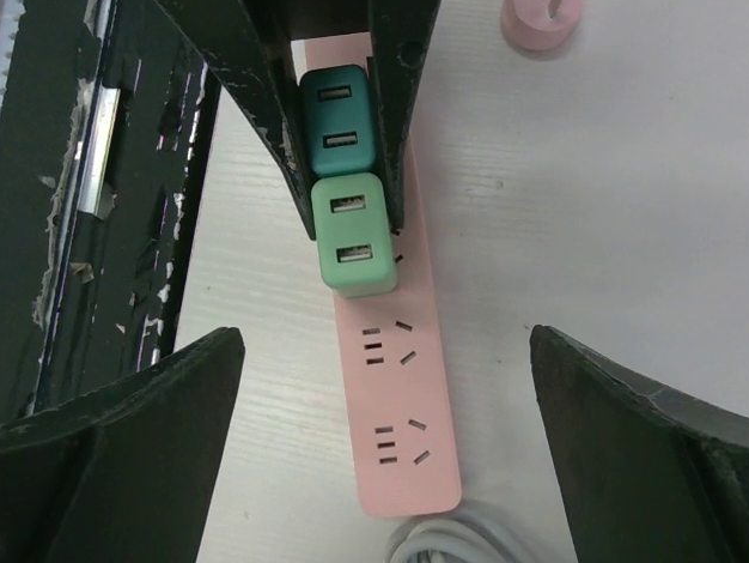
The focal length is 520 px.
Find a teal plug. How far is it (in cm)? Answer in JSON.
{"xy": [333, 86], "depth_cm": 18.8}
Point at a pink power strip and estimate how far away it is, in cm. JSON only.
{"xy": [389, 328], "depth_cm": 22.0}
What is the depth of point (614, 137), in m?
0.25
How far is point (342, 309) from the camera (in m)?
0.22
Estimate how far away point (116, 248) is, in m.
0.27
